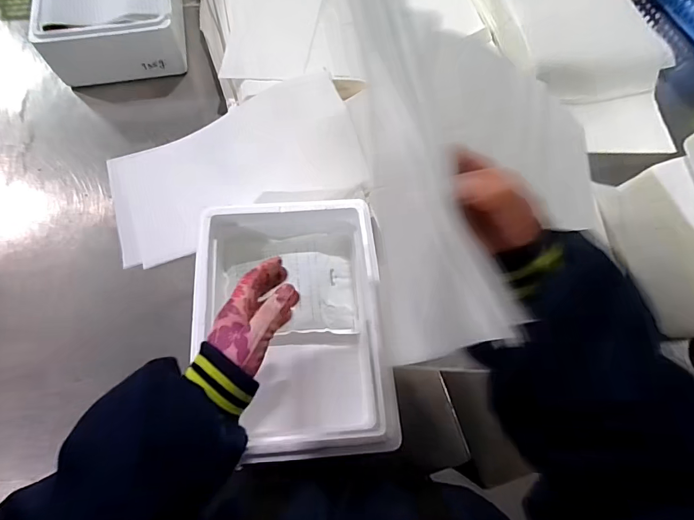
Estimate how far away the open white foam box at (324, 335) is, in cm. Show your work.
Endpoints: (295, 202), (295, 460)
Physical span ~ 33.5 cm
Apparent span = 460 - 202 = 258 px
Focal length ~ 390 px
Distance from the camera = focal length * physical span / apparent span = 390 * 33.5 / 258 = 50.6 cm
